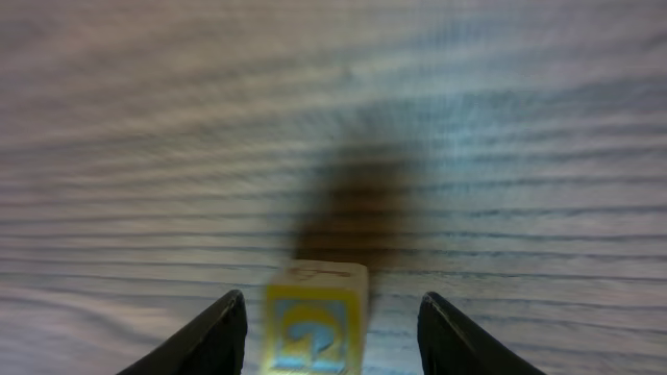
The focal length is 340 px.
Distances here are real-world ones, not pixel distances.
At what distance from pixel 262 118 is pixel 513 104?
9.0cm

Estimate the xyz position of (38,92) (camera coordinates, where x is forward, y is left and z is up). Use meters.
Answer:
(0.147, 0.129, 0.041)

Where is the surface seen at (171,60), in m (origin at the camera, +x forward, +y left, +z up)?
(0.136, 0.064, 0.051)

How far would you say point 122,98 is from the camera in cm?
14.0

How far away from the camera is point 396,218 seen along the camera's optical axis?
12.3cm

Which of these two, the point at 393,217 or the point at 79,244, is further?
the point at 79,244

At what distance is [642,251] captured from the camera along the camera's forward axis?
0.110m

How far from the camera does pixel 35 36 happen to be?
0.147 metres

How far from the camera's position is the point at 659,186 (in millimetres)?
108

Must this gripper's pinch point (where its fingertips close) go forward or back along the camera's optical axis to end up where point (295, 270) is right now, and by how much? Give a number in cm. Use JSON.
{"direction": "forward", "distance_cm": 2.2}

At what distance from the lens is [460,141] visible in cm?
11.8

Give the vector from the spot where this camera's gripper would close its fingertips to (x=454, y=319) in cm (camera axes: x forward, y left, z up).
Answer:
(-2.0, -2.8, 0.5)

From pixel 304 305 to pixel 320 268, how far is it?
0.024 meters

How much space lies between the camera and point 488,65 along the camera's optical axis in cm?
11.6

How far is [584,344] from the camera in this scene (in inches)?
4.46

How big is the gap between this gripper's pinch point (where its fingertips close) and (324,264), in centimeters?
3.0

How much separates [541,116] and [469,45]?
3.5 centimetres

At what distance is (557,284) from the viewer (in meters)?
0.114

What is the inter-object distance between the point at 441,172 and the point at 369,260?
0.135 ft

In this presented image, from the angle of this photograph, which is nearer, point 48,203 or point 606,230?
point 606,230

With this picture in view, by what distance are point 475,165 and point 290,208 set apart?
69 millimetres

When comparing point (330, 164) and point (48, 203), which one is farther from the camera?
point (48, 203)

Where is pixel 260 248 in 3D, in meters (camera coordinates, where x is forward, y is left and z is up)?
(0.131, 0.027, -0.024)

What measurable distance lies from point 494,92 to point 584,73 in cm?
2.9

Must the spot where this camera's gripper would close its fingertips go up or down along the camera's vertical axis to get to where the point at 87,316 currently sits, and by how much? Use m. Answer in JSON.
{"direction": "down", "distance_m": 0.022}
